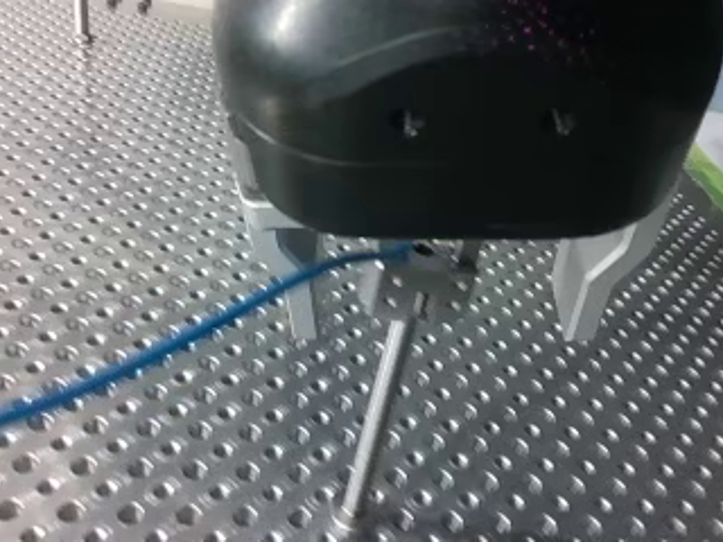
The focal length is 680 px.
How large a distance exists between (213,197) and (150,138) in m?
0.085

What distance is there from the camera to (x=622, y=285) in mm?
439

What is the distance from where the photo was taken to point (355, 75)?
7.4 centimetres

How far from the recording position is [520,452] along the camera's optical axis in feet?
1.006

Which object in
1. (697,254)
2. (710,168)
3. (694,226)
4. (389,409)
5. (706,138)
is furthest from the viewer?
(706,138)

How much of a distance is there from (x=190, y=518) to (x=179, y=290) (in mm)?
136

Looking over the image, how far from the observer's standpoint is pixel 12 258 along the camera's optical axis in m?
0.353

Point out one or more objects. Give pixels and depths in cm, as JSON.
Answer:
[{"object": "thin metal post", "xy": [380, 396], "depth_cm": 22.5}]

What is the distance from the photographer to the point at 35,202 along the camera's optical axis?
397 millimetres

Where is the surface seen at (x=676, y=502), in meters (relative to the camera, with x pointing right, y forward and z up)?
(0.139, 0.295, -0.102)

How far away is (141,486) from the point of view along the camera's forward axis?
0.257 meters

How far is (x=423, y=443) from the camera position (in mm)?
298

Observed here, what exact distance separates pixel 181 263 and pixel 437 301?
0.222 metres

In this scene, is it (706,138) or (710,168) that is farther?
(706,138)

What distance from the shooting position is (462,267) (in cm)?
18.9

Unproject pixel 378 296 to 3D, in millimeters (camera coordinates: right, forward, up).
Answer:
(5, 187, -7)

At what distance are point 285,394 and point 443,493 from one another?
0.271ft

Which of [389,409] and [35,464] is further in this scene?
[35,464]
